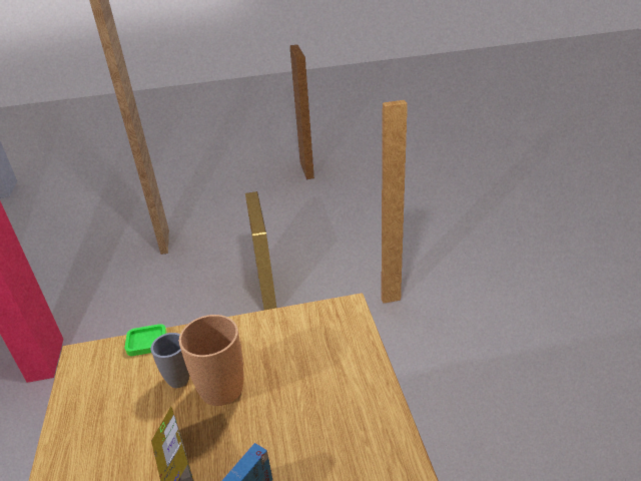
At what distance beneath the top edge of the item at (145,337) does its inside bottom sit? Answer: 0.8 cm
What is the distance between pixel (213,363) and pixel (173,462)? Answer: 15.9 cm
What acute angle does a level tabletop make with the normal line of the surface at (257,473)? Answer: 0 degrees
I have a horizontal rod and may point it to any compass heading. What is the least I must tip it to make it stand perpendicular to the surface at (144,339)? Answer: 90 degrees
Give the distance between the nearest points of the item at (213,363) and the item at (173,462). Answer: 5.7 cm
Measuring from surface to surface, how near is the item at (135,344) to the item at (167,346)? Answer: 6.8 cm
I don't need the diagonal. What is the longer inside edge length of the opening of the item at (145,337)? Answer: 6.6 cm
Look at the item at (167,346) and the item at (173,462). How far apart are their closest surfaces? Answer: 8.2 cm
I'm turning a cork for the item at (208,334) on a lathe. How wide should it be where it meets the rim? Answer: 9.2 cm
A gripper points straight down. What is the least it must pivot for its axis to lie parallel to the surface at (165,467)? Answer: 37 degrees
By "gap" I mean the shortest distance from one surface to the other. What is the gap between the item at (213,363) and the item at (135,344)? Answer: 12.5 cm
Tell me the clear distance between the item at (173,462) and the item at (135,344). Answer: 20.1 cm
